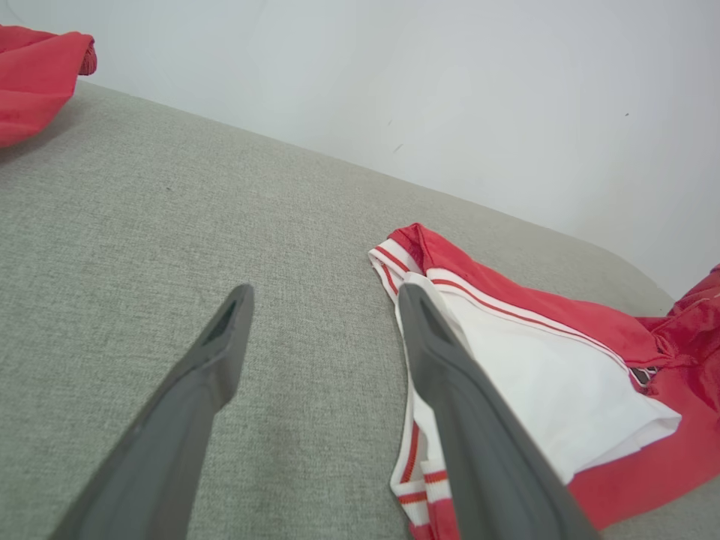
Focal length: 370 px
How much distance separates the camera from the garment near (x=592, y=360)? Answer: The scene depth at the garment near (x=592, y=360) is 23.2 cm.
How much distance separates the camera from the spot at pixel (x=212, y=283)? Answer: The scene depth at the spot at pixel (x=212, y=283) is 17.9 cm.
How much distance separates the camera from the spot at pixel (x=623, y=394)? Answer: The scene depth at the spot at pixel (x=623, y=394) is 22.0 cm.
